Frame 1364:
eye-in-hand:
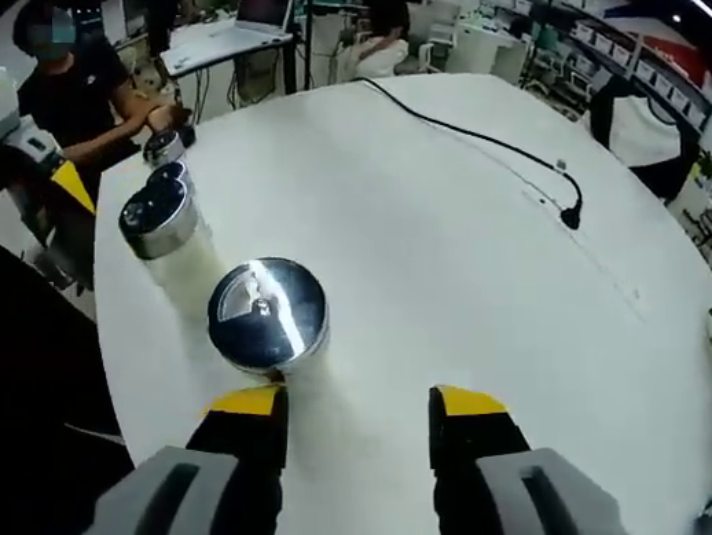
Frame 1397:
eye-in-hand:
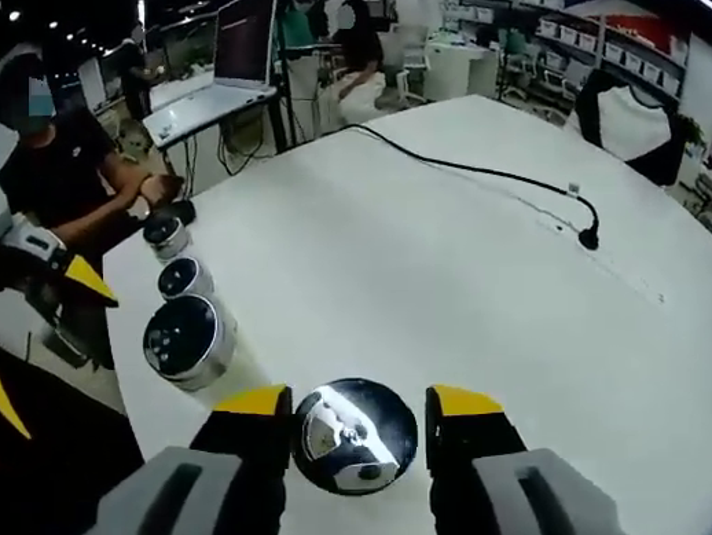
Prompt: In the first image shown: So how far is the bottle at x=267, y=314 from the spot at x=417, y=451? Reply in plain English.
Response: Around 15.7 cm, point to point.

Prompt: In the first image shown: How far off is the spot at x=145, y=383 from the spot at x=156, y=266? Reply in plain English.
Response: Around 12.3 cm.

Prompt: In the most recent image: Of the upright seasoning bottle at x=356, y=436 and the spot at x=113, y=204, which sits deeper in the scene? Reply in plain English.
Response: The farther one is the spot at x=113, y=204.

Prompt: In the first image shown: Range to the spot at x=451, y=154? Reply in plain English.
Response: About 40.8 cm.

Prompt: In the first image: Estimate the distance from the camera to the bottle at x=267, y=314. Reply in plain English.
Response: Depth: 12.6 cm.

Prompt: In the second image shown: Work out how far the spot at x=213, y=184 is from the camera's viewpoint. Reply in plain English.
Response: I'd say 181.1 cm.

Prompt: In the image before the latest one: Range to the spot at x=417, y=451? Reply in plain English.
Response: That's 18.4 cm.

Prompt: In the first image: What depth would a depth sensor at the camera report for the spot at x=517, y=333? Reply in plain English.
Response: It's 24.4 cm away.

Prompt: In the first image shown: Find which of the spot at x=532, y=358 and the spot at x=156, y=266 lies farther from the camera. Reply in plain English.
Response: I'd go with the spot at x=532, y=358.

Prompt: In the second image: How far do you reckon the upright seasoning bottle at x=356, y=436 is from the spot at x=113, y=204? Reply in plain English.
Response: approx 80.3 cm

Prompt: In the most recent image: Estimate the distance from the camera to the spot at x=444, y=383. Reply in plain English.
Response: Around 23.0 cm.

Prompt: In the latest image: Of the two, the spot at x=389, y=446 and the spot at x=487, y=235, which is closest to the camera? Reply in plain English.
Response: The nearer one is the spot at x=389, y=446.

